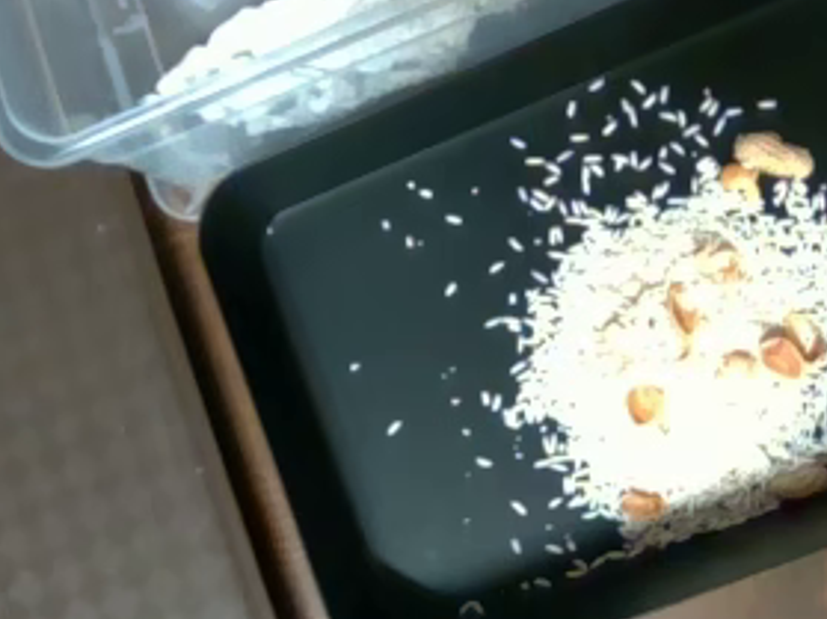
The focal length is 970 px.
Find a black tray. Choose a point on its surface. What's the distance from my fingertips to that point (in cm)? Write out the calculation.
Where the fingertips would meet: at (422, 597), depth ≈ 9.5 cm
Black tray: at (825, 25), depth ≈ 35.4 cm
Ahead = object depth - fingertip depth = 35.4 - 9.5 = 25.9 cm
Right of the fingertips ≈ 14.9 cm
Down from the fingertips ≈ -11.6 cm
Total distance = sqrt(ahead^2 + right^2 + down^2) = sqrt(25.9^2 + 14.9^2 + (-11.6)^2) = 32.1 cm
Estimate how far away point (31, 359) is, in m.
0.387
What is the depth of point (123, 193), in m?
0.390
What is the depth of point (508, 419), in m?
0.352
